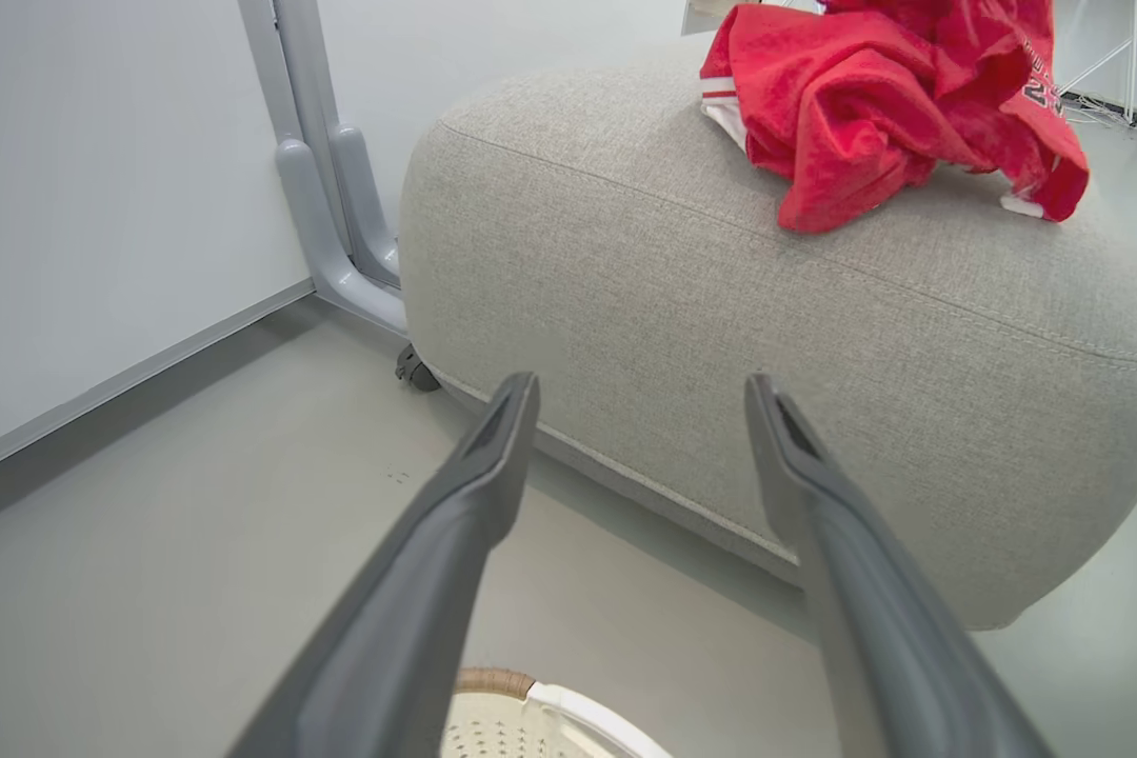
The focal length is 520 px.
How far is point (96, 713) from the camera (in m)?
0.334
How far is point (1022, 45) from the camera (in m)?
0.255
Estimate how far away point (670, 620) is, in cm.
44.4
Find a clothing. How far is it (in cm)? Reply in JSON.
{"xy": [859, 93], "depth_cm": 25.0}
